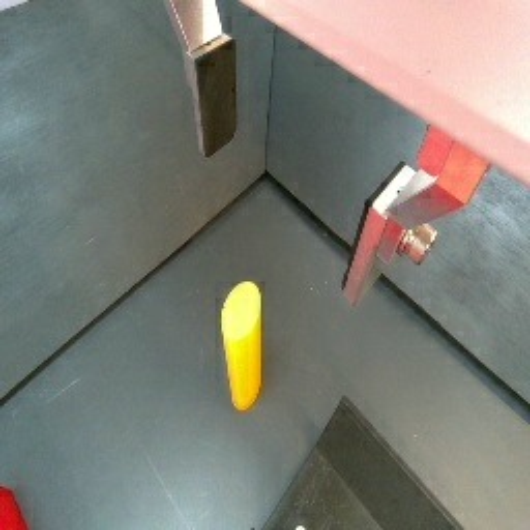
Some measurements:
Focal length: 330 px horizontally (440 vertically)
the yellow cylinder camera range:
208 mm.
